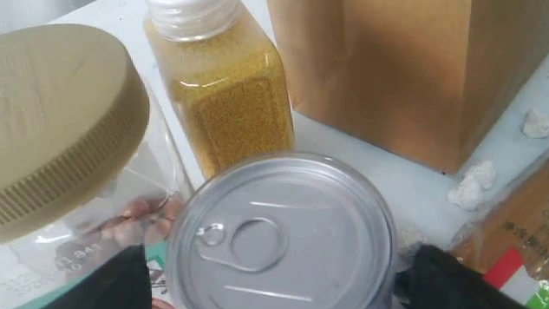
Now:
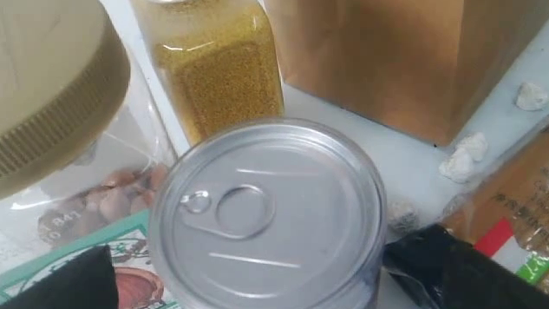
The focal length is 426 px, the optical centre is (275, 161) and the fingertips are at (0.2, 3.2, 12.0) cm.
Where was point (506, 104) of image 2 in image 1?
[514, 131]
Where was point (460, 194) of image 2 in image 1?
[470, 222]
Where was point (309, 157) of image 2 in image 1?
[319, 190]
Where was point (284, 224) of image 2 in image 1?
[296, 256]
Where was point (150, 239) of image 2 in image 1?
[167, 270]
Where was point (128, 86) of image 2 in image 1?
[148, 123]
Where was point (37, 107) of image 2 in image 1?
[65, 146]
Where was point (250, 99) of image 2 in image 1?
[262, 130]
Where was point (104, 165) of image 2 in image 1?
[122, 197]
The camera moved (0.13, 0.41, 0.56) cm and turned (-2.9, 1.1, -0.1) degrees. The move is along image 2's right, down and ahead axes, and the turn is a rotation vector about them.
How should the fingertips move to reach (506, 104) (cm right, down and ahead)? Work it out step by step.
Same point in image 1: (514, 131)
Lens distortion: small
With the camera's turn undone = (514, 131) rotated by (2.9, -1.1, 0.1) degrees = (505, 110)
Disparity in y = 110 - 104 = 6 px, too small to triangulate
Estimated depth ≈ 29.3 cm
Right of the camera ≈ 15.7 cm
Down from the camera ≈ -3.9 cm
Offset = (right, down, depth) - fingertips = (15.7, -3.9, 29.3) - (0.2, 3.2, 12.0) = (15.5, -7.1, 17.3) cm
Between the fingers? no
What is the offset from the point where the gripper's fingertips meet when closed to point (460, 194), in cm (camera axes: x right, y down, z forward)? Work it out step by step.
Same point in image 1: (470, 222)
Lens distortion: small
With the camera's turn undone = (470, 222) rotated by (2.9, -1.1, 0.1) degrees = (459, 200)
Disparity in y = 200 - 194 = 6 px, too small to triangulate
Estimated depth ≈ 24.8 cm
Right of the camera = (x - centre x) × depth / focal length = (460 - 275) × 24.8 / 426 = 10.8 cm
Down from the camera = (y - centre y) × depth / focal length = (194 - 161) × 24.8 / 426 = 1.9 cm
Offset = (right, down, depth) - fingertips = (10.8, 1.9, 24.8) - (0.2, 3.2, 12.0) = (10.6, -1.3, 12.8) cm
Between the fingers? no
